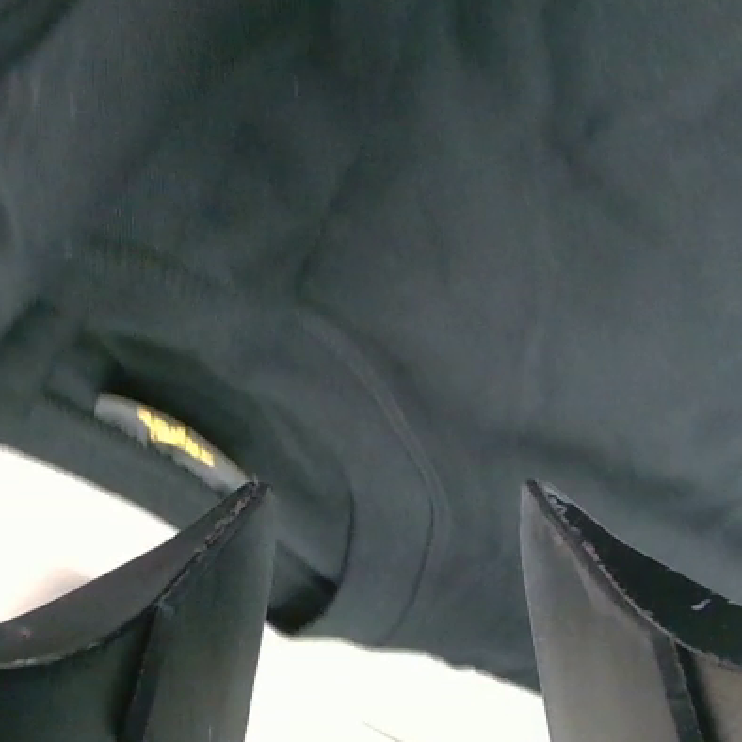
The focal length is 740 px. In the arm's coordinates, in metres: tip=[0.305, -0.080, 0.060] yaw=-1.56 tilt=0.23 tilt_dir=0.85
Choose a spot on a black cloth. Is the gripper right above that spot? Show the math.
Black cloth: pixel (437, 226)
Spot straight below the gripper: (428, 361)
Gap right in the image ≈ 0.001 m
Gap up in the image ≈ 0.038 m
Image right, in the arm's axes = (cos(yaw), sin(yaw)) = (cos(-1.56), sin(-1.56)) = (0.011, -1.000)
Image up, in the arm's axes = (-sin(yaw), cos(yaw)) = (1.000, 0.011)
Move = gap right · image right + gap up · image up = 0.001 · (0.011, -1.000) + 0.038 · (1.000, 0.011) = (0.038, -0.001) m
Target = tip + move = (0.305, -0.080) + (0.038, -0.001) = (0.343, -0.081) m
Length of the move = √(0.038² + (-0.001)²) = 0.038 m
Lined up (within 0.02 m)? 0.038 ≥ 0.02, so no
